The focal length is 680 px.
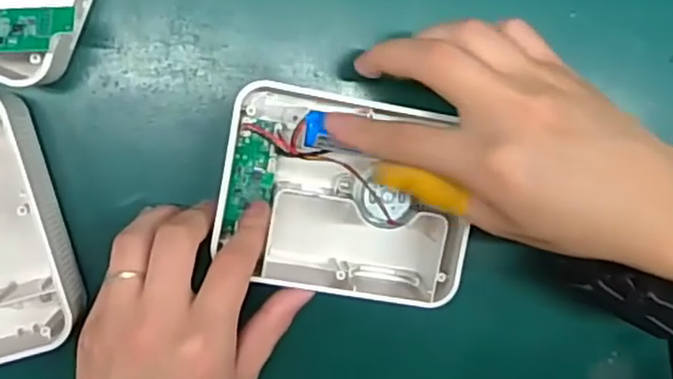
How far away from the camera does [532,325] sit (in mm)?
390

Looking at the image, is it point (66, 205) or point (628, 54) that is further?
point (628, 54)

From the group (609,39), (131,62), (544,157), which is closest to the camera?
(544,157)

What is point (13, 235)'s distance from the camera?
0.352 m

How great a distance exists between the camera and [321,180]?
0.367 meters

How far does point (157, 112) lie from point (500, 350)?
0.769 ft

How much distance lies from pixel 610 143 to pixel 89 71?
256 millimetres

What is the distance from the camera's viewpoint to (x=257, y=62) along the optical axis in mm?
365

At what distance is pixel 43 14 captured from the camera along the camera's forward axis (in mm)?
305

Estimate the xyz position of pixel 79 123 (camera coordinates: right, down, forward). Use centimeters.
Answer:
(-13.4, -3.4, 35.5)

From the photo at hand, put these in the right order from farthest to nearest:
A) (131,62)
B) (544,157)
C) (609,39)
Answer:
(609,39)
(131,62)
(544,157)

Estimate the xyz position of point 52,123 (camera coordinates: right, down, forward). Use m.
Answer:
(-0.147, -0.034, 0.350)

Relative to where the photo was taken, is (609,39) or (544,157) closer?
(544,157)

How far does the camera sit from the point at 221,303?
0.309 m

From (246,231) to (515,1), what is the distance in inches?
7.78

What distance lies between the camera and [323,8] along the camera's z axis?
0.368 metres

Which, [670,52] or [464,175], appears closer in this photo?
[464,175]

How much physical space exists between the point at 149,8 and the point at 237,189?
0.105 m

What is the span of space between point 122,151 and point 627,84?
289 mm

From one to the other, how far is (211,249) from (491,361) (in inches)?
7.00

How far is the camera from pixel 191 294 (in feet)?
1.038

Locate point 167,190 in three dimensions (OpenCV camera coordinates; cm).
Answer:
(-9.2, 0.1, 36.9)

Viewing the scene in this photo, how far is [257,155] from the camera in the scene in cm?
35.4
